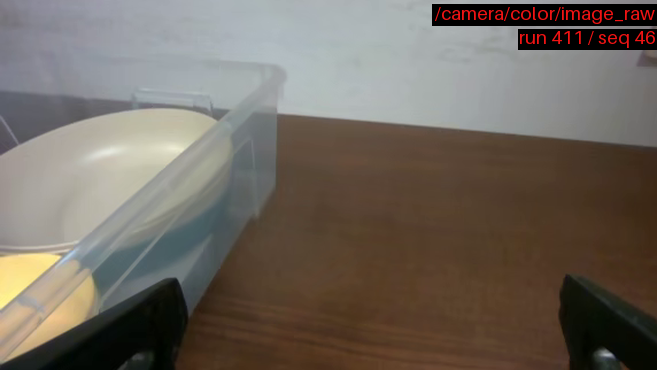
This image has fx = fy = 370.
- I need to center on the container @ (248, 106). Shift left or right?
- left
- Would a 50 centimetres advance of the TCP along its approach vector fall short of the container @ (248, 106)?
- no
